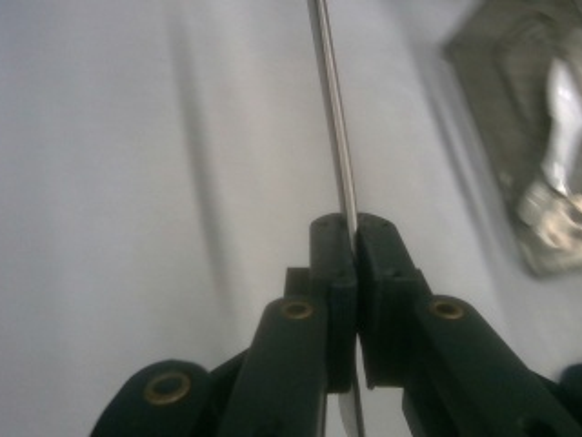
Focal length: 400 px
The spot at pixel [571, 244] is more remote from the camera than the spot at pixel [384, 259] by 93 millimeters.
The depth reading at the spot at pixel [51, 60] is 164 millimeters.
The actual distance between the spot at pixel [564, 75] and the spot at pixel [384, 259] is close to 149 millimeters.
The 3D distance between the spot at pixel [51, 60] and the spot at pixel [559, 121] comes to 218 millimeters.
